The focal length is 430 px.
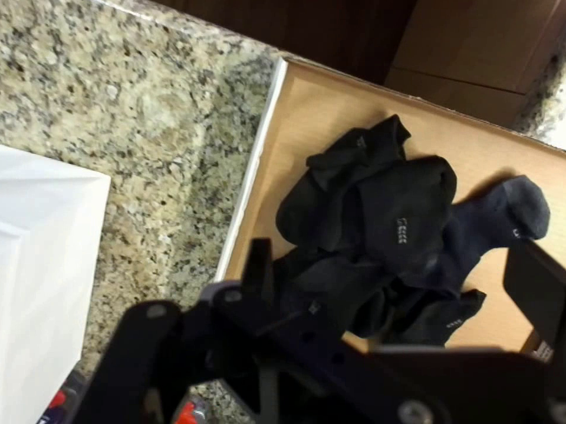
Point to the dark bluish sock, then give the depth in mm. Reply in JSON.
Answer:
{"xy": [486, 229], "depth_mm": 448}

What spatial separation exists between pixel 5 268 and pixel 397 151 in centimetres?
31.7

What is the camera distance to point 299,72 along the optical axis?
39.9cm

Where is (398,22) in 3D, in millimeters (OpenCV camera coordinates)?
(314, -517, 1161)

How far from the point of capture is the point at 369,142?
40.3 cm

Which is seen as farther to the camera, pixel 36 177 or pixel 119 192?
pixel 119 192

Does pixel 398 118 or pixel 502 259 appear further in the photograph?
pixel 502 259

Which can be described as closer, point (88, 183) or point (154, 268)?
point (88, 183)

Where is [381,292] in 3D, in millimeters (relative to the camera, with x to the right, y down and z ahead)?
(109, 89, 471)

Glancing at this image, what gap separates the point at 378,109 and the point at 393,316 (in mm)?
231

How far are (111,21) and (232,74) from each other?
11.0cm

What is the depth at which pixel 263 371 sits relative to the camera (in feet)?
0.318

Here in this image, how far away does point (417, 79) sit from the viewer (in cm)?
90.4

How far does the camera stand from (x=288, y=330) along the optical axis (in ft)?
0.309

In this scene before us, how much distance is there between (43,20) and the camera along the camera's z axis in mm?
383

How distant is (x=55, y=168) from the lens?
16.12 inches

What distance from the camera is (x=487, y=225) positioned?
0.445m

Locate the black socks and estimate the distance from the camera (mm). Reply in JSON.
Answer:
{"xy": [390, 207], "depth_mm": 403}

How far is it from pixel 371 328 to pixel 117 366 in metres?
0.432
